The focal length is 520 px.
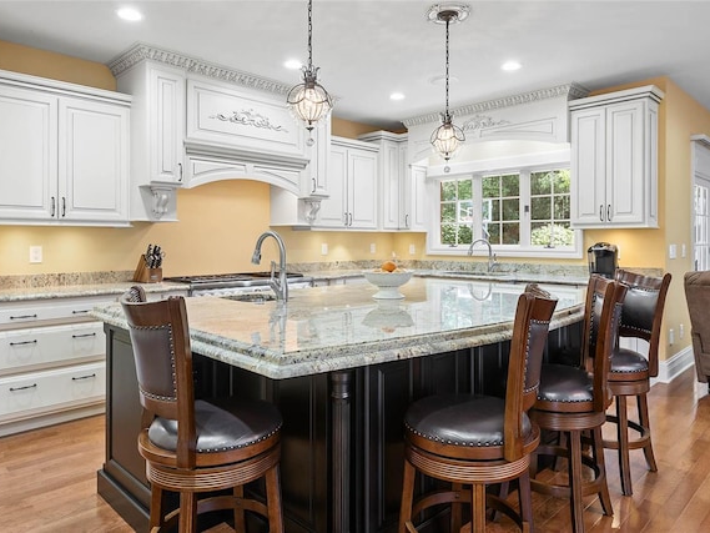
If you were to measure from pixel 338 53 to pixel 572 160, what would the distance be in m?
2.42

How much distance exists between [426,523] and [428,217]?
473cm

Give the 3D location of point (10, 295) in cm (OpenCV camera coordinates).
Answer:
(-226, 19, 347)

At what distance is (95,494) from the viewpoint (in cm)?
263

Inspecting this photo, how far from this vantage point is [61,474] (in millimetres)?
2863

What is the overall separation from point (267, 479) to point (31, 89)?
343 cm

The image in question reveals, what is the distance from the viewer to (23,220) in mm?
3664

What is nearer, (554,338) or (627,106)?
(554,338)

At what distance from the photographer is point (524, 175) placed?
5.69m

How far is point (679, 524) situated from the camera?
90.5 inches

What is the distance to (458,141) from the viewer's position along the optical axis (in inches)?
141

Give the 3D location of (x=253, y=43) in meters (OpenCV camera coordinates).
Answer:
(-0.75, -1.67, 3.92)

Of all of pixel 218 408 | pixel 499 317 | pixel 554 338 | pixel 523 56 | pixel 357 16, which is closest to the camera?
pixel 218 408

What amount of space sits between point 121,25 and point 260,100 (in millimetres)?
1383

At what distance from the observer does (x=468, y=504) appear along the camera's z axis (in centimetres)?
226

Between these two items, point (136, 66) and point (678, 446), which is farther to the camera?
point (136, 66)

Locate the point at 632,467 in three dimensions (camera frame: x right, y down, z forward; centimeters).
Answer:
(154, 112, 290)

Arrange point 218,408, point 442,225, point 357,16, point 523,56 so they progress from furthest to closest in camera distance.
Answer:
point 442,225 > point 523,56 > point 357,16 > point 218,408

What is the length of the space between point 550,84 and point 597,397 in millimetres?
3586

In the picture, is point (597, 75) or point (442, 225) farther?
point (442, 225)

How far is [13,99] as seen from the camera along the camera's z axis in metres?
3.62

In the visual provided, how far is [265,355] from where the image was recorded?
144cm

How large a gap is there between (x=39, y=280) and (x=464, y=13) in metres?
3.60
